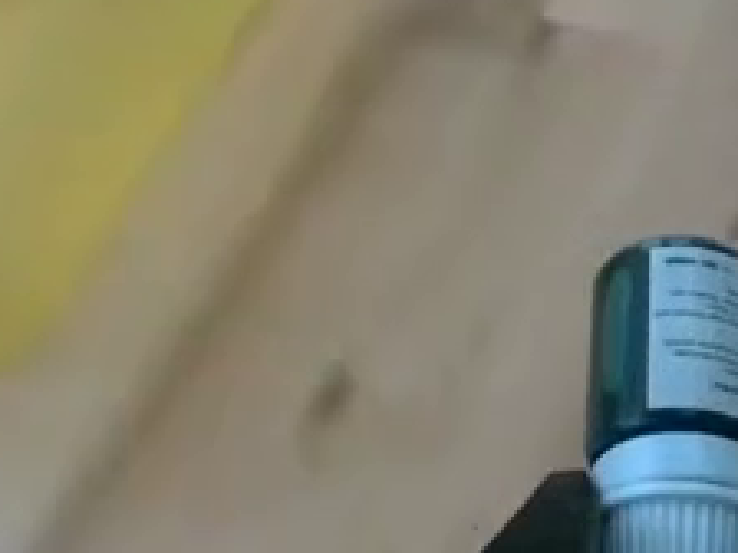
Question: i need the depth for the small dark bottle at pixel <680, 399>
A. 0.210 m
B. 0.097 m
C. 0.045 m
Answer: B. 0.097 m

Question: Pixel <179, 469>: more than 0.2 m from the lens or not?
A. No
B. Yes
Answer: B. Yes

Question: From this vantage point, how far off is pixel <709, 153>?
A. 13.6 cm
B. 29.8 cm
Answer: B. 29.8 cm

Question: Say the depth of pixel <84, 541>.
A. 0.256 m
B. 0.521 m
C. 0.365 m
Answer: A. 0.256 m

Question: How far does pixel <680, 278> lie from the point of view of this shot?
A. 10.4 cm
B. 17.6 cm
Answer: A. 10.4 cm

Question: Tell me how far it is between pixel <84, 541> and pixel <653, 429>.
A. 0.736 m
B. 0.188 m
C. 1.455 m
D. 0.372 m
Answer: B. 0.188 m

